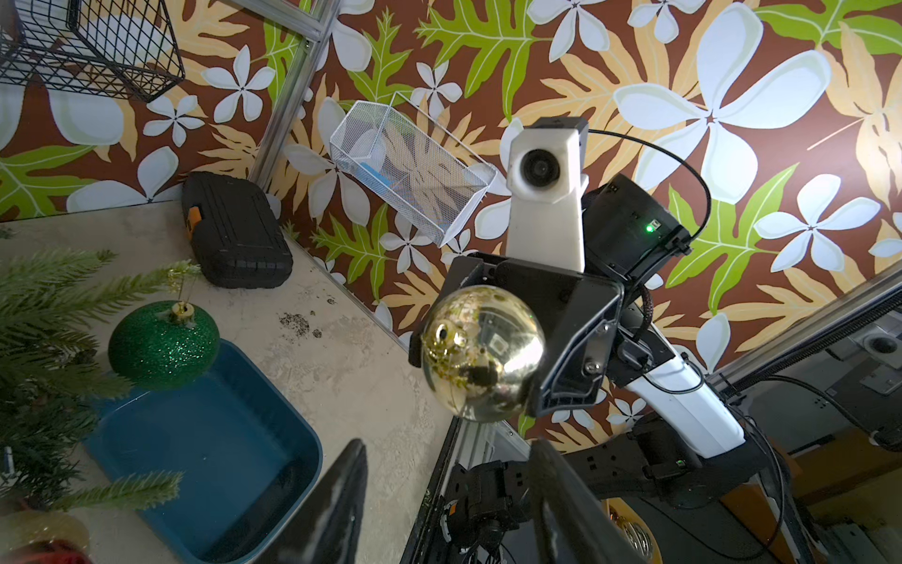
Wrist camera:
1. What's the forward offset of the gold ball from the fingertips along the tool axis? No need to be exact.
Approximately 3 centimetres
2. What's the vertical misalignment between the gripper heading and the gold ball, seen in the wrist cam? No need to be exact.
1 centimetre up
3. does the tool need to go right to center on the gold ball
Yes
